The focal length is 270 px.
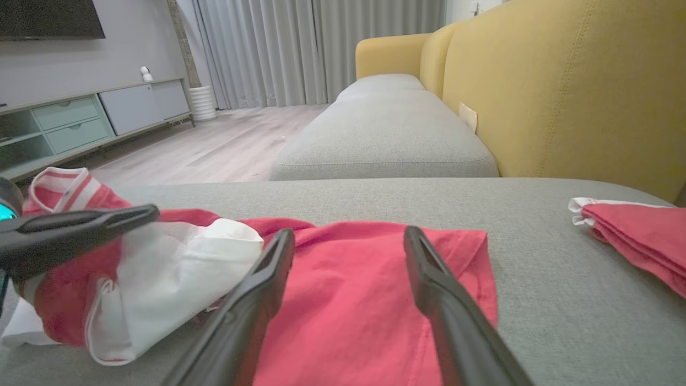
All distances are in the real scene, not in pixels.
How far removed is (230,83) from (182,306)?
426.7 centimetres

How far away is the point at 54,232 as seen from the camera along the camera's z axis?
0.141 m

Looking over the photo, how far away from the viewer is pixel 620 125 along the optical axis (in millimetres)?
444

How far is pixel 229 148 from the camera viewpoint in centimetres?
208.6

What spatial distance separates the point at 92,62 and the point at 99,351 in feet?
9.846

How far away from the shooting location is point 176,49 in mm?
3083

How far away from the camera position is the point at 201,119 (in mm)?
3206

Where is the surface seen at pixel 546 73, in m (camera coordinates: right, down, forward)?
(0.362, -0.214, 0.485)

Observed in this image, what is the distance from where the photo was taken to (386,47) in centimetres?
257.5

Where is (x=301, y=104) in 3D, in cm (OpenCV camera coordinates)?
(-57.5, -120.8, 381.4)

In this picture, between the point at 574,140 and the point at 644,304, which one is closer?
the point at 644,304

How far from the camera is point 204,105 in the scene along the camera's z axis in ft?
10.410

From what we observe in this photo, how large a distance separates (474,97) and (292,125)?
202.4cm

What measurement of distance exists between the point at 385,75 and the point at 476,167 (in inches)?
83.94

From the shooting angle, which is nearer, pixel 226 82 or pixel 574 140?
pixel 574 140

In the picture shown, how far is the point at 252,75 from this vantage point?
376.3 centimetres

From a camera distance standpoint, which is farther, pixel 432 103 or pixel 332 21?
pixel 332 21

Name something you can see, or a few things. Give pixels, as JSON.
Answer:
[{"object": "small pale tag", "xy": [468, 117]}]
